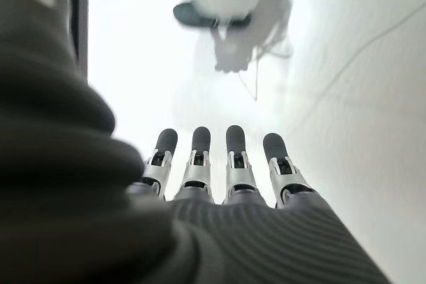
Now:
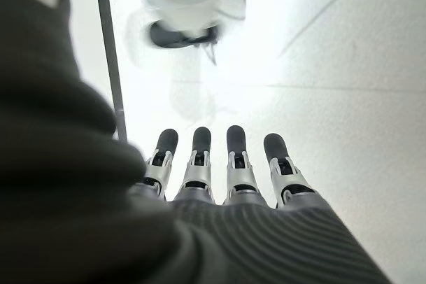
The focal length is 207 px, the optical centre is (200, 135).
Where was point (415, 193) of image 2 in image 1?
[367, 222]
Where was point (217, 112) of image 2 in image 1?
[167, 95]
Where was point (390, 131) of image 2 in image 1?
[344, 145]
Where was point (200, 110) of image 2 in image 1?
[150, 90]
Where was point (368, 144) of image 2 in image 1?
[319, 156]
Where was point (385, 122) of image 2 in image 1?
[340, 134]
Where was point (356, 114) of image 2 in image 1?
[309, 120]
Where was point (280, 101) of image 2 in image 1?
[232, 93]
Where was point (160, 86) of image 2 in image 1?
[113, 56]
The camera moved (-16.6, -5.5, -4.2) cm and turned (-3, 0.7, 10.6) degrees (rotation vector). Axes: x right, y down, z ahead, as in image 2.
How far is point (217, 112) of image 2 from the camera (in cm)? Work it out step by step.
In image 1: (167, 95)
Lens distortion: small
Without the rotation = (167, 95) rotated by (3, -0.7, -10.6) degrees = (156, 91)
Disparity in x = 156 - 217 = -61 px
Pixels from centre = 156 - 200 = -44 px
Depth = (focal length * move right - pixels from centre * move ahead) / disparity = (207 * (-16.6) - (-44) * (-4.2)) / (-61) = (-3436.2 - 184.8) / (-61) = -3621 / (-61) = 59.4 cm
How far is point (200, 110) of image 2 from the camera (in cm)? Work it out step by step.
In image 1: (150, 90)
Lens distortion: small
Without the rotation = (150, 90) rotated by (3, -0.7, -10.6) degrees = (138, 89)
Disparity in x = 138 - 200 = -62 px
Pixels from centre = 138 - 200 = -62 px
Depth = (focal length * move right - pixels from centre * move ahead) / disparity = (207 * (-16.6) - (-62) * (-4.2)) / (-62) = (-3436.2 - 260.4) / (-62) = -3696.6 / (-62) = 59.6 cm
